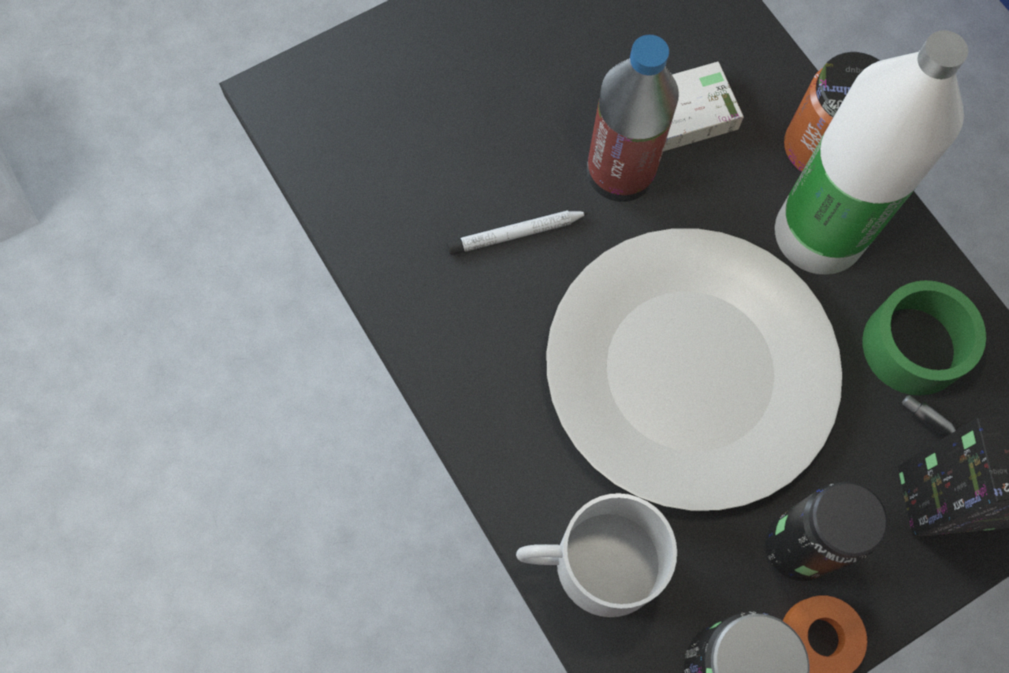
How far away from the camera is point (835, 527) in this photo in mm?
826

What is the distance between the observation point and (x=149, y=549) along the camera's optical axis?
1.807 m

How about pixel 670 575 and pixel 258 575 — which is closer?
pixel 670 575

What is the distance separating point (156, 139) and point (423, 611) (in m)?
1.004

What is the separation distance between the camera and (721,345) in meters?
1.023

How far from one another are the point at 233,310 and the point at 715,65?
43.94 inches

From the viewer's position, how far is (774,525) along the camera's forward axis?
94.6cm

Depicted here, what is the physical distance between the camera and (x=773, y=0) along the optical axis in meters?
2.175

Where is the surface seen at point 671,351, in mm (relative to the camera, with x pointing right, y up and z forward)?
(155, -14, 1021)

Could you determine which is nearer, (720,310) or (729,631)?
(729,631)

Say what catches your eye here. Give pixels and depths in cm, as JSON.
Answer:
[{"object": "plate", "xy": [694, 369], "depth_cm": 101.5}]

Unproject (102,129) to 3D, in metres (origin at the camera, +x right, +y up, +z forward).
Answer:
(-0.752, 0.387, 2.059)

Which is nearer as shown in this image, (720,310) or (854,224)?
(854,224)

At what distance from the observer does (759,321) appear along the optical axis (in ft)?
3.380

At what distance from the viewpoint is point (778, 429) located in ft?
3.255

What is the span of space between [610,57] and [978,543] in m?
0.584

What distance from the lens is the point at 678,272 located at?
1041 millimetres

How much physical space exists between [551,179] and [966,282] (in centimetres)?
41.0
